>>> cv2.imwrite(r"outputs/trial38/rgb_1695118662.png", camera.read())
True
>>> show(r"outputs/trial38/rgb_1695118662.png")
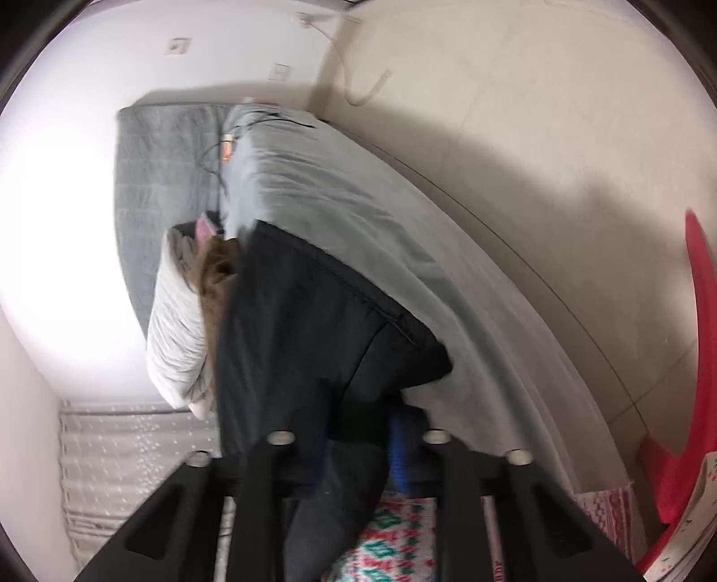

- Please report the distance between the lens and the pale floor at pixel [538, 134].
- 0.315 m
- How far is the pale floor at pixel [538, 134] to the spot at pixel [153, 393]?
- 3.136 m
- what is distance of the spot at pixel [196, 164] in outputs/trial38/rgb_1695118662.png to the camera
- 0.969 m
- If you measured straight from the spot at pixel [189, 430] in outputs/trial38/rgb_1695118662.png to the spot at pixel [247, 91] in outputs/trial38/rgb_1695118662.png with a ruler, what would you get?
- 2.818 m
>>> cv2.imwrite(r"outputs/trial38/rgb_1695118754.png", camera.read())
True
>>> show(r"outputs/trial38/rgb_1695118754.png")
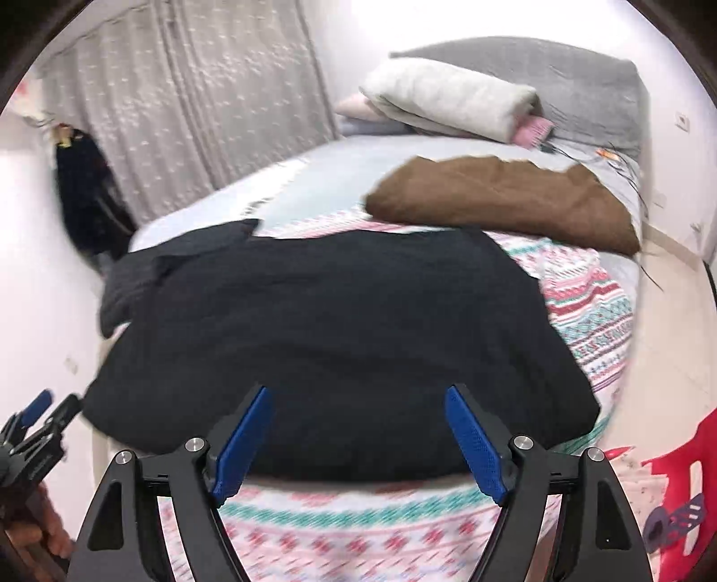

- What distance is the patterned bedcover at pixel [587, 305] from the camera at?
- 0.278 m
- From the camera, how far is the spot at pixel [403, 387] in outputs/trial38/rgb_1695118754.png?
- 0.231 m
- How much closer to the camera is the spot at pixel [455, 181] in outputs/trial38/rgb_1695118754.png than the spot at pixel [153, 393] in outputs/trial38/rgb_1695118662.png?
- 1.540 m
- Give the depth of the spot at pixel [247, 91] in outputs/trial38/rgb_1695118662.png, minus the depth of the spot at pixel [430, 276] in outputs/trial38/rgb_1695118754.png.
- 0.575 m
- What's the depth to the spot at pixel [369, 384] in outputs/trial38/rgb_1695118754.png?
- 0.237 m
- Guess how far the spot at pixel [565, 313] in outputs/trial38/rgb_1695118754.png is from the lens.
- 0.282 m
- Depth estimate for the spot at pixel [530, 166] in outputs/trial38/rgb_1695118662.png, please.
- 0.341 m
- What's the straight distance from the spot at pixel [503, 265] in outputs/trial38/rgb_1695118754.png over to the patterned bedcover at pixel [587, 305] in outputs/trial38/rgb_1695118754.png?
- 0.141 m
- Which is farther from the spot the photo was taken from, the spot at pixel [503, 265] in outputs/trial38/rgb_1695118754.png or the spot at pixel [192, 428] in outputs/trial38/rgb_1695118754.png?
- the spot at pixel [503, 265] in outputs/trial38/rgb_1695118754.png
